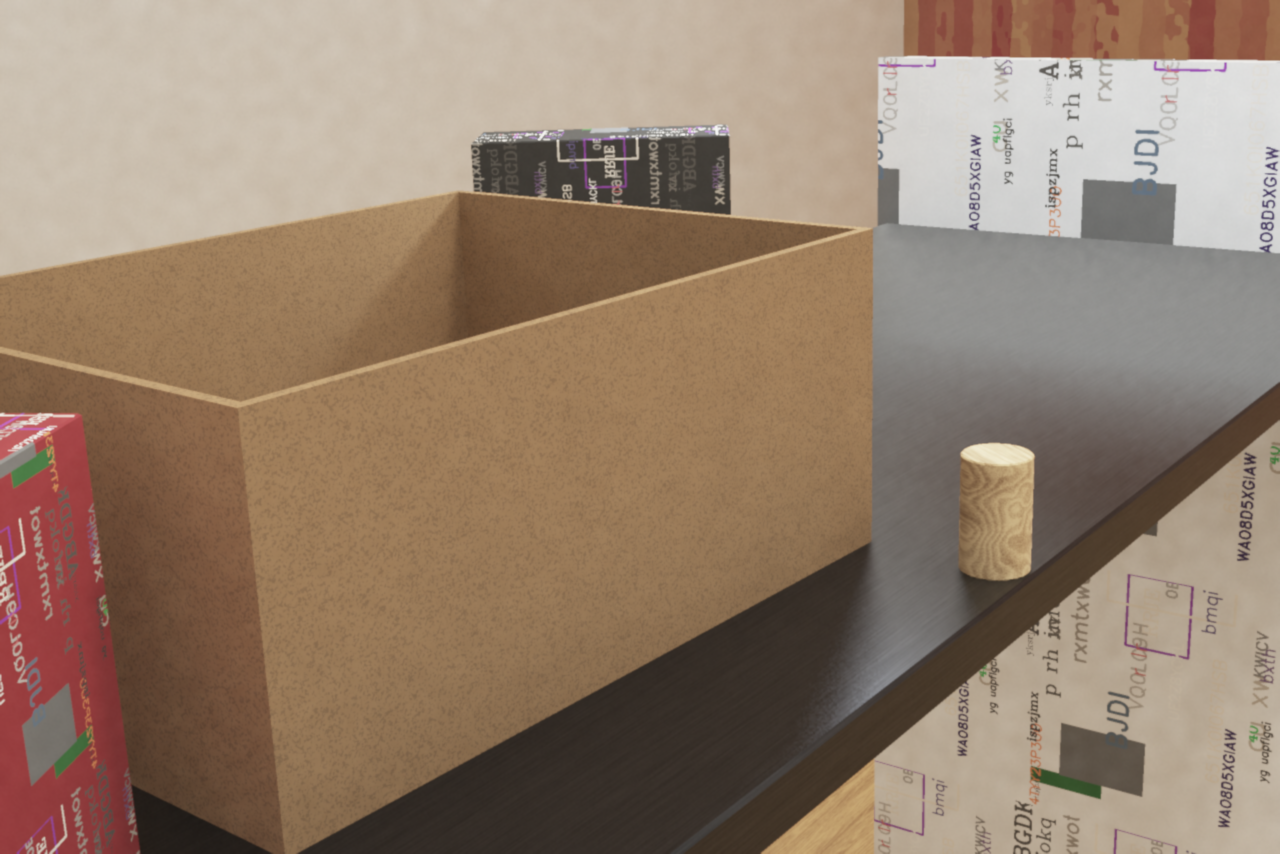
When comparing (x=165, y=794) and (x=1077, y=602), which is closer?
(x=165, y=794)

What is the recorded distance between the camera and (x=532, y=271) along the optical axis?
100.3 cm

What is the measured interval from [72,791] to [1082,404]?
779 millimetres

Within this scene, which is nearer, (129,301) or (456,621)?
(456,621)

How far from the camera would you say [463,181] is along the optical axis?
4.541 m

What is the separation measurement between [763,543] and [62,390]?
1.130 feet

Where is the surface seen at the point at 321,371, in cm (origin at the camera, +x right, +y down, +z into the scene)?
(-18.4, -3.2, 96.4)

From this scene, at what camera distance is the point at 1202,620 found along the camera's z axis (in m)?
1.771

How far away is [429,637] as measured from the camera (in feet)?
2.113

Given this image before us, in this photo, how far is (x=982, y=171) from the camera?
70.56 inches

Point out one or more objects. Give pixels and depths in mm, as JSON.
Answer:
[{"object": "cylinder", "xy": [995, 511], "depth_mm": 827}]

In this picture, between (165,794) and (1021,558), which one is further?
(1021,558)

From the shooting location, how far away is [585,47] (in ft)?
15.298

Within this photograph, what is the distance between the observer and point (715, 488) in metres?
0.777

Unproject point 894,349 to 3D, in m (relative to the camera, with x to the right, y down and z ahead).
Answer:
(0.200, -0.061, 1.308)

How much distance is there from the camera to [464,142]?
4.517 m

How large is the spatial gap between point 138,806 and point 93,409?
0.157 m

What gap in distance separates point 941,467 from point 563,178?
29.5 cm
